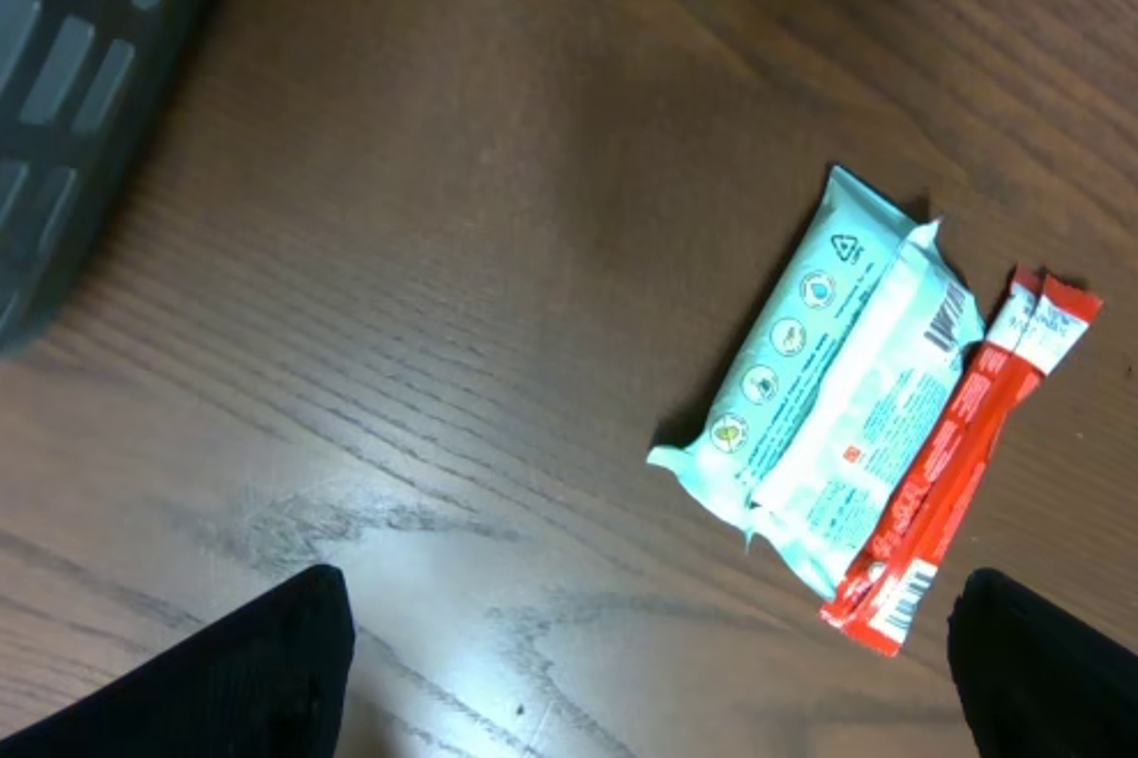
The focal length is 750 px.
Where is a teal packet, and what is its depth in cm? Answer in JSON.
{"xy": [848, 365], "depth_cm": 25.3}
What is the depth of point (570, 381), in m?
0.267
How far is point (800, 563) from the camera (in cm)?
26.8
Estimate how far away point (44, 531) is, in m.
0.250
